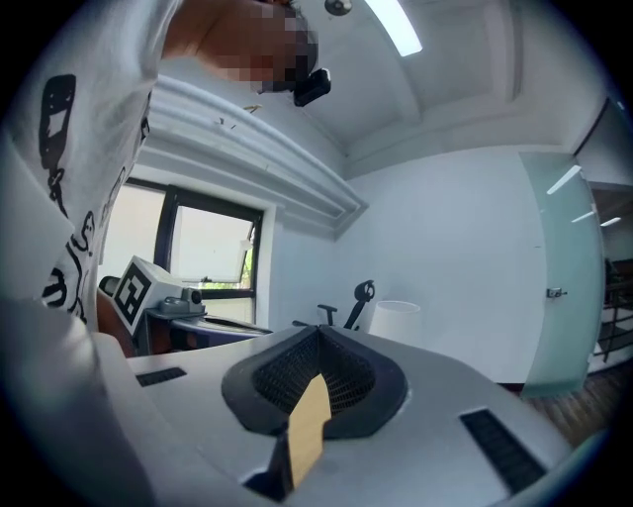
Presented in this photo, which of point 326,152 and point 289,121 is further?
point 326,152

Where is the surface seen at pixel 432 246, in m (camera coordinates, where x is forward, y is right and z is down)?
(1.236, 1.118, -0.066)

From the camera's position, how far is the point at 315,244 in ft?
5.938

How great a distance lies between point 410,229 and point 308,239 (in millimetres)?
1134

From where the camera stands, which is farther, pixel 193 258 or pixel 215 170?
pixel 193 258

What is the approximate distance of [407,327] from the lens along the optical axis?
280 mm

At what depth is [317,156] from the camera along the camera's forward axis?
1754 millimetres

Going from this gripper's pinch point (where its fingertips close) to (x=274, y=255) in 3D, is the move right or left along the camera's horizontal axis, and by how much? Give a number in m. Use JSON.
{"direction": "left", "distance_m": 0.394}

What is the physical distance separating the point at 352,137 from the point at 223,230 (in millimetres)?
2293

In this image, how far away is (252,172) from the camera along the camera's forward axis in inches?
48.49

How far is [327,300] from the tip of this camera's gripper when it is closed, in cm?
194.7

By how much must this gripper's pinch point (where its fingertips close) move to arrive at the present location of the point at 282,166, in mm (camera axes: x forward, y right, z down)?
(1020, -281, -767)

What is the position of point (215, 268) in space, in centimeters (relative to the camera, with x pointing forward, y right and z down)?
(143.0, -110.0, 17.2)

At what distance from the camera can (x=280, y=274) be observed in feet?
4.661

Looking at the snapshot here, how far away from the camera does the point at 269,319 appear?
1.305 m

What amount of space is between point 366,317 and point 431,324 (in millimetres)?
705

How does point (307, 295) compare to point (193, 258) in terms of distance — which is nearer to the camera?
point (193, 258)

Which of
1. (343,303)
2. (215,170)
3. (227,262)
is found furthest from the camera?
(343,303)

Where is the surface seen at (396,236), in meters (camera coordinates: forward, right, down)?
(1.507, 0.857, -0.181)

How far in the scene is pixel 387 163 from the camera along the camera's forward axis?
168.7 centimetres

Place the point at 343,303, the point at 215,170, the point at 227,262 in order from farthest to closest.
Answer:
the point at 343,303, the point at 227,262, the point at 215,170

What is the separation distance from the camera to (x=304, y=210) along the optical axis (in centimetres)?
170.3

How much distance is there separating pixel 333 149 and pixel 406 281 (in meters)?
2.083

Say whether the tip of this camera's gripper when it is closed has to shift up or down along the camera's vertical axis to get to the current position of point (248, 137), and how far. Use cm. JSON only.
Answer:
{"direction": "up", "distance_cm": 87.8}

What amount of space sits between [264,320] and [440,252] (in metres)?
1.806

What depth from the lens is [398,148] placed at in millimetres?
1590

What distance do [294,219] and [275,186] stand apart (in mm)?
395
